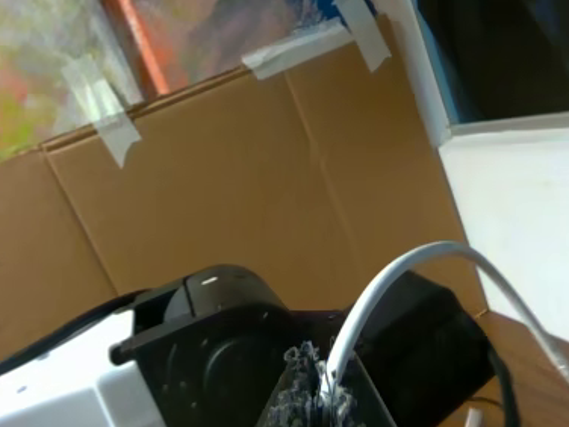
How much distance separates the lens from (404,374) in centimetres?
22.3

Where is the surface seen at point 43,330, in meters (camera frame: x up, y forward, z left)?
(-0.175, 0.750, 0.359)

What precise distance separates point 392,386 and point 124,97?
65.6cm

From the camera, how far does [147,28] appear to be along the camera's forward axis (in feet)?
2.479

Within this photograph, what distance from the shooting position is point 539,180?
70.7 cm

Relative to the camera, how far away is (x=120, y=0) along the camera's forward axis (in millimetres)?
741

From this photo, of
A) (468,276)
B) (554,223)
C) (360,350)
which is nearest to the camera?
(360,350)

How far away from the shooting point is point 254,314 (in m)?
0.187

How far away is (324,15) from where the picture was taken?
82.7 cm

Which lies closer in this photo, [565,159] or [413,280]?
[413,280]

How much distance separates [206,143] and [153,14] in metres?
0.206

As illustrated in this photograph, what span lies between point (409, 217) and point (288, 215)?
23.5 cm

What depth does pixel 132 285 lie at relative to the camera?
0.777 meters

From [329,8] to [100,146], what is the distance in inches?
17.11

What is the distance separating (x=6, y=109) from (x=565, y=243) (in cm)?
82.9

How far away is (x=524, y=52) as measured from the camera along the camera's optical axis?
0.735 meters

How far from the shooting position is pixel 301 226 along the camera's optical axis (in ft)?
2.773

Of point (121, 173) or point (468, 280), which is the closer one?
point (121, 173)

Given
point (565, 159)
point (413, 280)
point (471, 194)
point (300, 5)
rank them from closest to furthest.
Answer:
point (413, 280) < point (565, 159) < point (300, 5) < point (471, 194)

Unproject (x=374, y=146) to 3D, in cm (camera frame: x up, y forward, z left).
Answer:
(12.0, 86.9, -16.2)

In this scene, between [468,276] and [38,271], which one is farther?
[468,276]

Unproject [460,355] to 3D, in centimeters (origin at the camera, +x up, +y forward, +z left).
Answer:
(-6.8, 22.8, -8.4)

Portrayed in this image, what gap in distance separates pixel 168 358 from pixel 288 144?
669 mm
